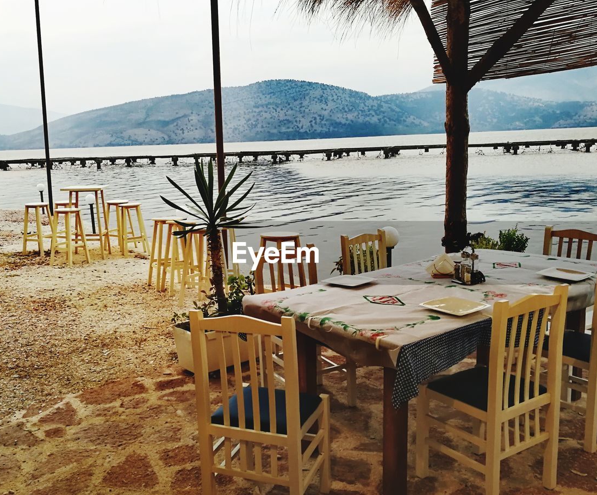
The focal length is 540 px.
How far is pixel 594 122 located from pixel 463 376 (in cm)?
8695

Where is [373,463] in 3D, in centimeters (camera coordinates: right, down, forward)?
(30, 87, 217)

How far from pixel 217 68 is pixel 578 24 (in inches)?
96.4

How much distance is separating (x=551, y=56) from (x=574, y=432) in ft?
9.02

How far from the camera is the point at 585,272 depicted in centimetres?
247

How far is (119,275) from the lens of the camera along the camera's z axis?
5.99m

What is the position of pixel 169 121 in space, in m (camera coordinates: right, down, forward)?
(-15.01, -14.65, 63.72)

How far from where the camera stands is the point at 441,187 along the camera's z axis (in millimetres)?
21041

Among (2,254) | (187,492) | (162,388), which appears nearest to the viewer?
(187,492)

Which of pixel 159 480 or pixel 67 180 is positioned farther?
pixel 67 180

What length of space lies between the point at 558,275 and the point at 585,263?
426mm

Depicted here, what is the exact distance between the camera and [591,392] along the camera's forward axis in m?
2.19

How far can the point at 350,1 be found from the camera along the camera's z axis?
3.81m

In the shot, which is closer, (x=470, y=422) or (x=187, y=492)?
(x=187, y=492)

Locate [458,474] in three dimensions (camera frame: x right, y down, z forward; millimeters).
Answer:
(622, 885, 2084)

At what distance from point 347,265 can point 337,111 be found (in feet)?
218

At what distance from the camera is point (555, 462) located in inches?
76.3

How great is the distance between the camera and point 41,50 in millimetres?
7960

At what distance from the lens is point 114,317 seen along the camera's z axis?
14.4 ft

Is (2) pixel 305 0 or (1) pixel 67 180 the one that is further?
(1) pixel 67 180

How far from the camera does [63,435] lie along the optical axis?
98.5 inches

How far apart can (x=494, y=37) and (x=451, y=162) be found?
93 centimetres

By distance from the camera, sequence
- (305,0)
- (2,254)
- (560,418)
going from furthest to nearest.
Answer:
(2,254) → (305,0) → (560,418)
